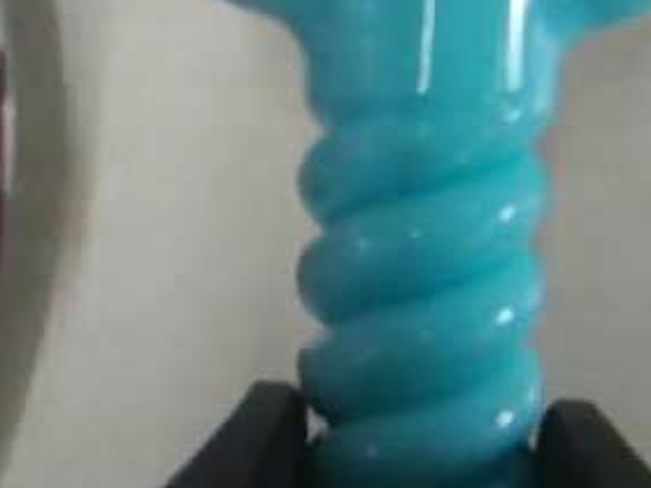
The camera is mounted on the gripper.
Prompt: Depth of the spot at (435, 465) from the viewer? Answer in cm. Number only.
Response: 10.3

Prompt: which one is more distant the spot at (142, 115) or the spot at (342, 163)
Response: spot at (142, 115)

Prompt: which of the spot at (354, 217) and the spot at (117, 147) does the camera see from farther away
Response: spot at (117, 147)

